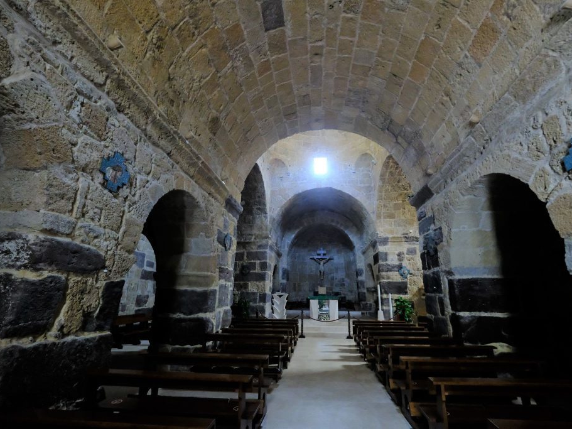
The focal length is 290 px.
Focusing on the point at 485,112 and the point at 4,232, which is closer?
the point at 4,232

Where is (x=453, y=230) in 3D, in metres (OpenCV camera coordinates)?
(2.14, 0.20, 3.59)

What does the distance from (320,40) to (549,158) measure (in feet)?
8.42

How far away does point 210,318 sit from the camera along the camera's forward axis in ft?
12.9

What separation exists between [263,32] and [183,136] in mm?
1415

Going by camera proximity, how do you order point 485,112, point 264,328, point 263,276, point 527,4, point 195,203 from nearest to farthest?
point 527,4 → point 485,112 → point 195,203 → point 264,328 → point 263,276

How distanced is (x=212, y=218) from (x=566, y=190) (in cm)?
374

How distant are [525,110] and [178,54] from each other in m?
3.13

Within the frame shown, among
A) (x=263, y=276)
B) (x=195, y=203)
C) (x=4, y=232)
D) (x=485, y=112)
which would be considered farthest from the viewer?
(x=263, y=276)

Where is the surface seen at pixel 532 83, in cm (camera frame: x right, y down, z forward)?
(197, -104, 221)

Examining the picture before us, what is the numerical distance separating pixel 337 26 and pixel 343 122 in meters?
1.97

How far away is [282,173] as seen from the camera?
33.3 feet

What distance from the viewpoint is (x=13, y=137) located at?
166 cm

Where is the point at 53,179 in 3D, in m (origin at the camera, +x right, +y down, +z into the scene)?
(-1.35, -0.20, 1.74)

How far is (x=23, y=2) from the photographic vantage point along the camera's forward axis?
1.58m

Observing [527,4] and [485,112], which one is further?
[485,112]

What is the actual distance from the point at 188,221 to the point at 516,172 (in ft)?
12.1

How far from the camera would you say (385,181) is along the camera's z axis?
8909 mm

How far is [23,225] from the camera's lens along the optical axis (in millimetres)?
1634

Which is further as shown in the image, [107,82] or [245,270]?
[245,270]

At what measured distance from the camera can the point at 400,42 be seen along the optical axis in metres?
3.11

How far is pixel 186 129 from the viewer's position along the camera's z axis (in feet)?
10.5

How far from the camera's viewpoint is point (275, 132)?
5048 mm
